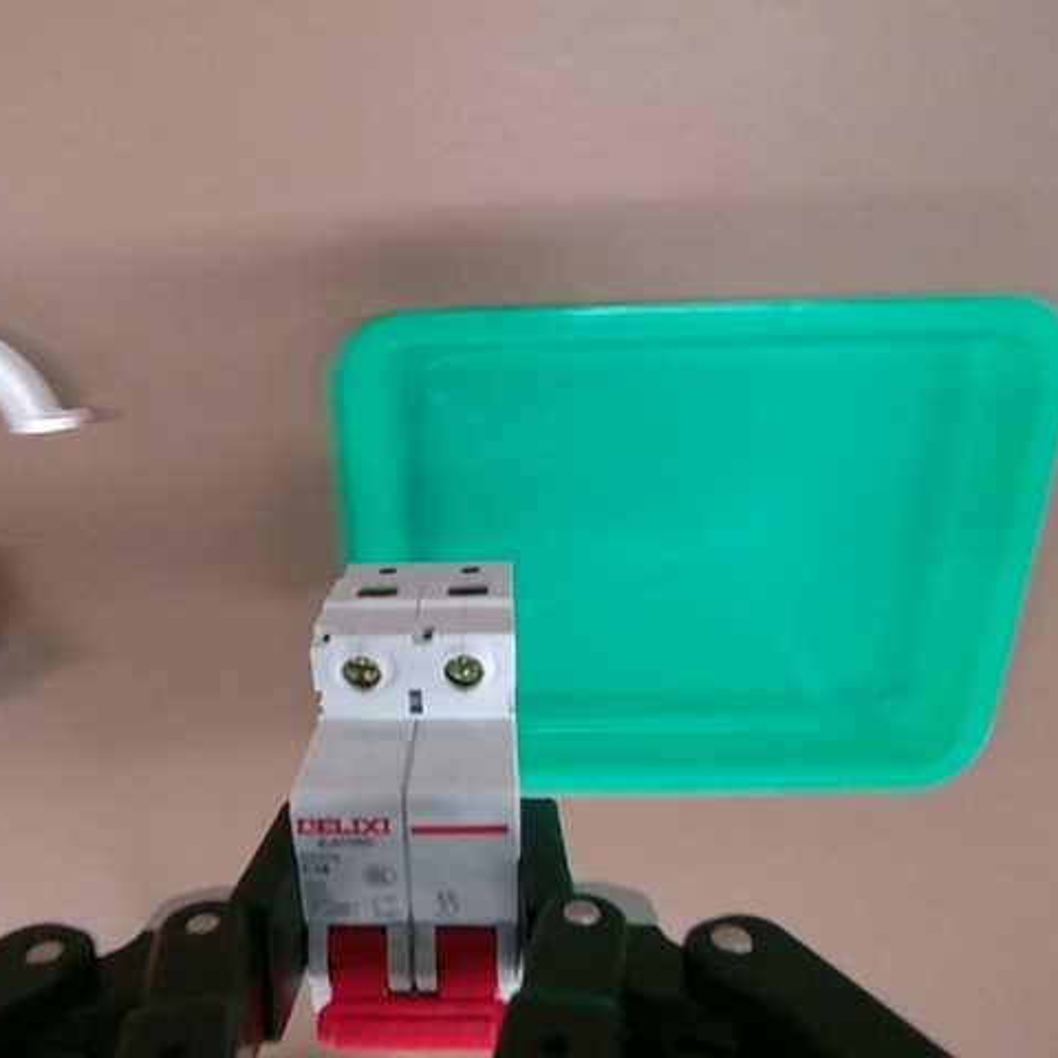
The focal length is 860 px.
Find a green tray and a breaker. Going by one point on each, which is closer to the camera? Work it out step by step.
Green tray: at (763, 512), depth ≈ 43.5 cm
Breaker: at (406, 803), depth ≈ 13.3 cm
Depths: 13.3 < 43.5
Answer: breaker
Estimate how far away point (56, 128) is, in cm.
37.3
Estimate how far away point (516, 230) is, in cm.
38.5
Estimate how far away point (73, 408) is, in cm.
42.3
